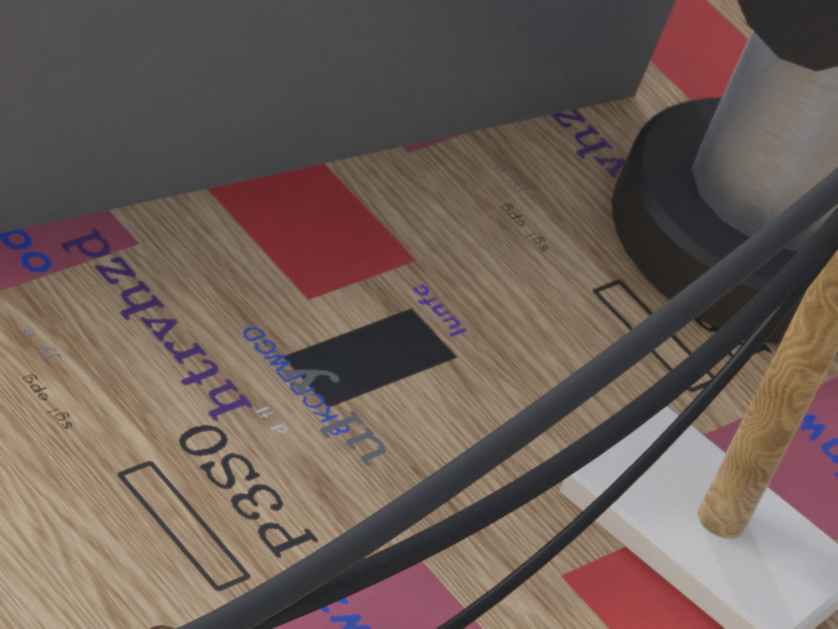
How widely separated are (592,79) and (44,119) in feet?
1.001

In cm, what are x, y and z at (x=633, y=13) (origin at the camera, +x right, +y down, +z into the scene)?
(9.7, -13.6, 163.9)

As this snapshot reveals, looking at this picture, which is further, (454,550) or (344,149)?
(344,149)

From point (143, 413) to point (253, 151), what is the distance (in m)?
0.158

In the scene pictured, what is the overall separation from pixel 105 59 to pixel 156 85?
0.036m

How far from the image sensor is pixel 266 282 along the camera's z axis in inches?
60.01

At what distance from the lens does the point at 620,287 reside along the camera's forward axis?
1588 millimetres

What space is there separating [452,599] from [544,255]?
0.219 metres

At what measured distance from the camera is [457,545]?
1.446 meters

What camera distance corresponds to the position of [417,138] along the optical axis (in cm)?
161.6

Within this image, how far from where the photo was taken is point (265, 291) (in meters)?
1.520

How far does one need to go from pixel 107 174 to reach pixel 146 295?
0.055 meters

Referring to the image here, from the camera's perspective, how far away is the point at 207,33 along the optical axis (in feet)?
4.854

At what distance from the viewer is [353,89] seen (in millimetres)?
1563

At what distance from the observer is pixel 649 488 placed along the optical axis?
4.853 feet

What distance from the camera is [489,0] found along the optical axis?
157.1 centimetres

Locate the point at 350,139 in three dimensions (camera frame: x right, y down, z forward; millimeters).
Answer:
(-30, -77, 1589)

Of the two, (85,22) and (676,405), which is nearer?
(85,22)

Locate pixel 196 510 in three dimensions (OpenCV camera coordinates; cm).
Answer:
(-8.7, 7.7, 141.8)

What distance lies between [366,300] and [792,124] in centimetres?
19.6
